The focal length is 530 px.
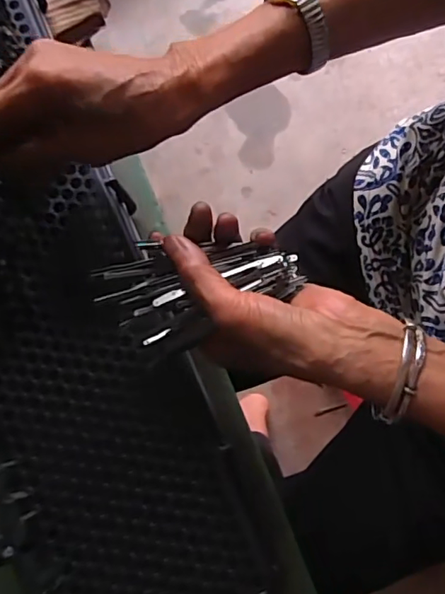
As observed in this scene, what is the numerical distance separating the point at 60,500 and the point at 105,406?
6.4 cm

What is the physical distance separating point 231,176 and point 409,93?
0.42m

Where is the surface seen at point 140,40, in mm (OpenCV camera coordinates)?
(-164, -575, 1204)

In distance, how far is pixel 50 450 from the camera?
14.62 inches

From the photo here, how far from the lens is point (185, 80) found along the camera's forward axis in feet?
1.07

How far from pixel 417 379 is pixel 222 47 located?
9.40 inches

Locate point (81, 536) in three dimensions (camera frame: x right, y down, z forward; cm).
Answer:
(-8.3, 15.1, 36.4)

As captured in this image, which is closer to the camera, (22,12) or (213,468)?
(213,468)

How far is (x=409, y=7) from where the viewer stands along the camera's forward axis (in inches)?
13.73

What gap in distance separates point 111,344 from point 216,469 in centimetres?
10.9

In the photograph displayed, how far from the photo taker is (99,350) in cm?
38.0

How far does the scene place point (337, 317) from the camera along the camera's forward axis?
0.952ft

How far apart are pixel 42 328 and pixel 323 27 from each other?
0.920ft

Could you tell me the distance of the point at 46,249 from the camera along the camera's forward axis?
0.40m

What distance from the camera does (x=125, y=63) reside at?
1.067ft

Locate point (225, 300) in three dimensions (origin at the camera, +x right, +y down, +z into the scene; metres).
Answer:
(0.006, 0.000, 0.297)

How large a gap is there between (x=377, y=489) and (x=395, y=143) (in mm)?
355

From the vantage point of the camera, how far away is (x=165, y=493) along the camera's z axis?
0.36 meters

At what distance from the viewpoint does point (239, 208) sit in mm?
1084
